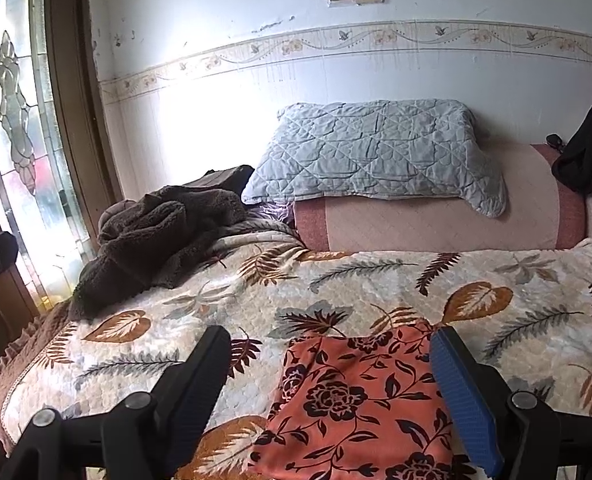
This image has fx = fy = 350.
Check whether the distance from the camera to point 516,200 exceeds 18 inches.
Yes.

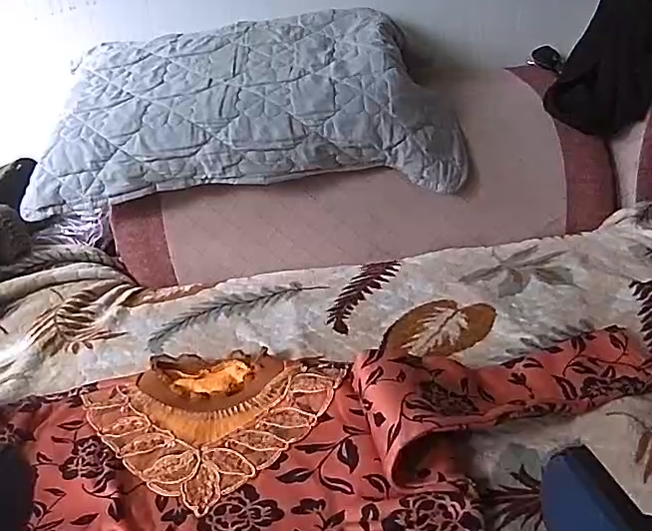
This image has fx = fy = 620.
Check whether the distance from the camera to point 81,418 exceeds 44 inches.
No.

